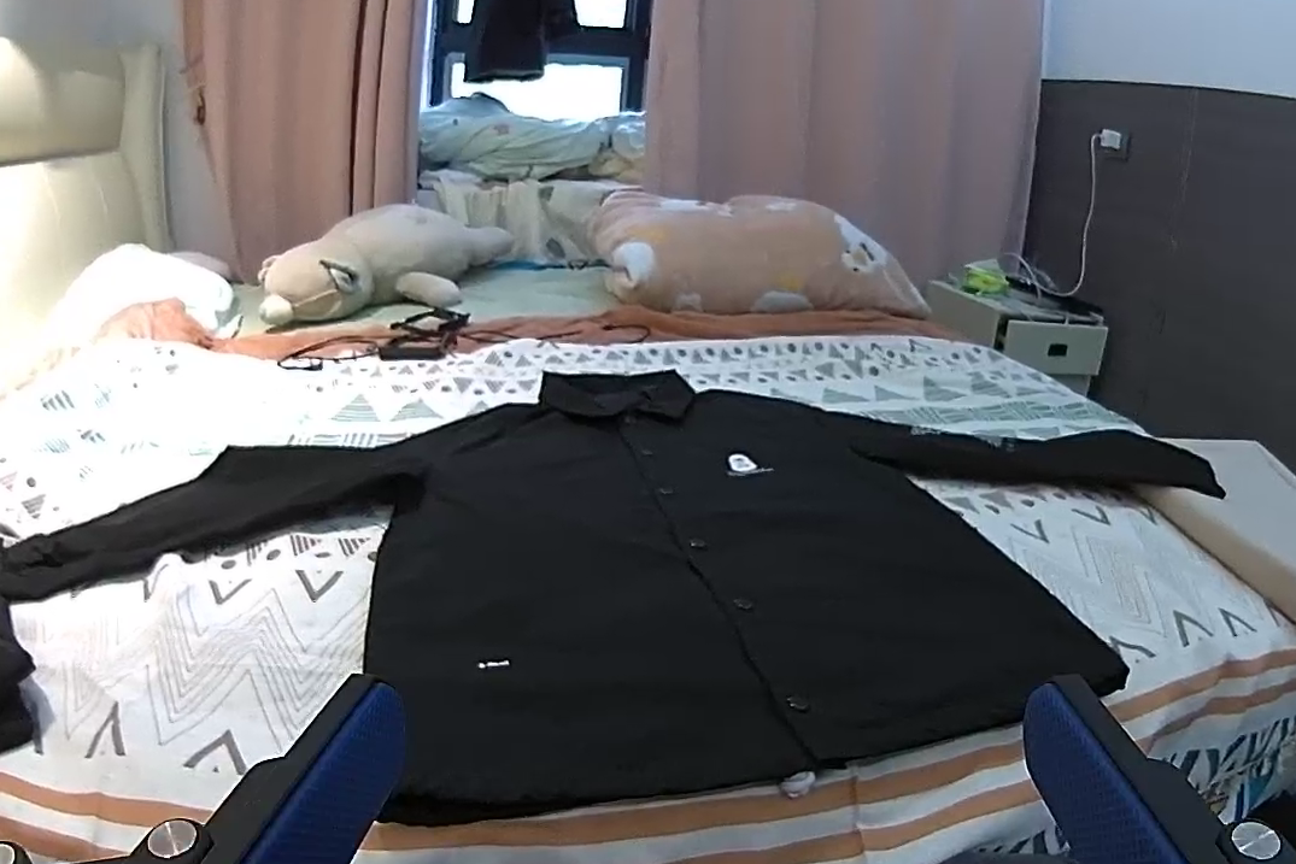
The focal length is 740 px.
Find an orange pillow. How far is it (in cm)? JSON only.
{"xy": [748, 253], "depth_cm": 142.2}
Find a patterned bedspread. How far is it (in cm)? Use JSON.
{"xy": [177, 677], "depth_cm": 37.0}
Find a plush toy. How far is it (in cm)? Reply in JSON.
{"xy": [386, 253], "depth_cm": 136.9}
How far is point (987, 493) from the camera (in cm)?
73.8
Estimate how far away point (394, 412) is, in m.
0.852
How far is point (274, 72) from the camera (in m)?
1.425
